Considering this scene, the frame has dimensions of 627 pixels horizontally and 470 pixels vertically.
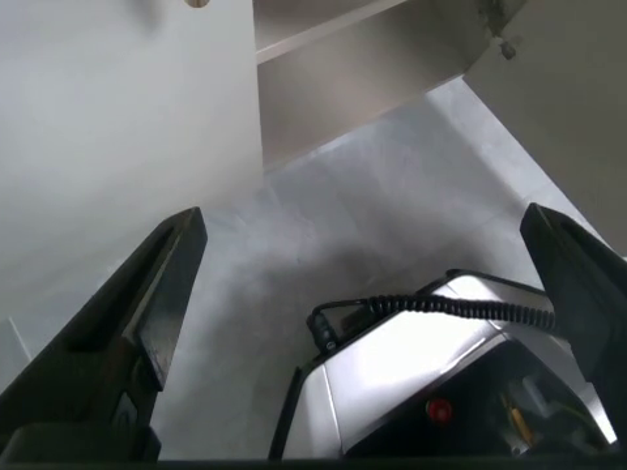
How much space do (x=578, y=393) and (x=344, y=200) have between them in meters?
0.432

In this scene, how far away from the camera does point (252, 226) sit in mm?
697

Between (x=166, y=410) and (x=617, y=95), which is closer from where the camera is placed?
(x=617, y=95)

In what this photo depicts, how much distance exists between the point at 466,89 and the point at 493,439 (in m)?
0.587

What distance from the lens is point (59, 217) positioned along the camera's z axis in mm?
376

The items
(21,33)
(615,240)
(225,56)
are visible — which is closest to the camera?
(21,33)

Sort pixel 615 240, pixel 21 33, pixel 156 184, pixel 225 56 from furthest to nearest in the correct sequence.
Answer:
pixel 615 240 → pixel 156 184 → pixel 225 56 → pixel 21 33

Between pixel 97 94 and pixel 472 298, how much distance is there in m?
0.421

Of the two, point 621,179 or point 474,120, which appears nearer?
point 621,179

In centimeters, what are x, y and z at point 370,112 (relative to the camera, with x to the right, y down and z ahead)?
(8.0, -17.0, 58.9)

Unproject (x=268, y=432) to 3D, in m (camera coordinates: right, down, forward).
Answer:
(-0.070, 0.312, 0.667)

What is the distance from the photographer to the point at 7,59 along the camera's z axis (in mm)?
202

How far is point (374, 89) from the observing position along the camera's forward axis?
594mm

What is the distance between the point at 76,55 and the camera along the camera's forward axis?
0.721 ft

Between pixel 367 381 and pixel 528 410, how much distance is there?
22.7 cm

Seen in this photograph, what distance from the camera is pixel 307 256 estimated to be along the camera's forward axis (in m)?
0.704

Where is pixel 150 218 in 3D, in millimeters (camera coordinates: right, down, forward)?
(-186, -19, 497)

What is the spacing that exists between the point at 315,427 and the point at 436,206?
0.440 metres

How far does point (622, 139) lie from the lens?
1.587 ft

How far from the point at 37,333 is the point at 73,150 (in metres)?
0.470

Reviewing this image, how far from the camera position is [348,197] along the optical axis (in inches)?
28.42

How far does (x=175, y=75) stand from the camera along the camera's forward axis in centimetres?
27.3

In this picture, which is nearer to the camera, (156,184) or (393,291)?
(156,184)
